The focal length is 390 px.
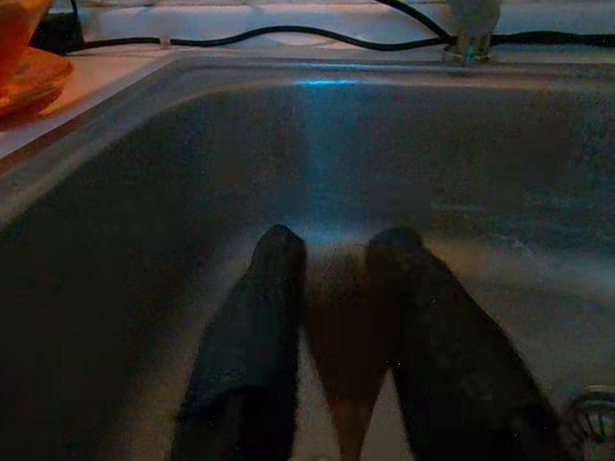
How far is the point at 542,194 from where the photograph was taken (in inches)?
13.13

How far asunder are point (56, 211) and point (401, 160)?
0.261 meters

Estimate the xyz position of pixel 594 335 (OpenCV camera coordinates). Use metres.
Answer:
(0.244, 0.094, 0.322)

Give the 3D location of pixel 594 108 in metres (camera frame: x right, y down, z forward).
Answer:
(0.220, -0.089, 0.290)

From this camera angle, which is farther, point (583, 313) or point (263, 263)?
point (583, 313)

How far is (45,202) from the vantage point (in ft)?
0.619

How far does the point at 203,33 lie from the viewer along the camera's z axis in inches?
15.58

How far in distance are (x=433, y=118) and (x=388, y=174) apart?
61 mm

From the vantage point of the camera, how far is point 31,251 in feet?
0.586

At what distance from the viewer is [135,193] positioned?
9.72 inches

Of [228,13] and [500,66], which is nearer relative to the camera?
[500,66]

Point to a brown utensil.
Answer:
(345, 346)

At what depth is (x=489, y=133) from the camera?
0.315m

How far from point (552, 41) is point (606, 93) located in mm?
94

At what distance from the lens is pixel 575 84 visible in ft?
0.956

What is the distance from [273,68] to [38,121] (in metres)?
0.181

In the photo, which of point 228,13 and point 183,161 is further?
point 228,13

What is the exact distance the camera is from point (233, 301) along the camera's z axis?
67 mm
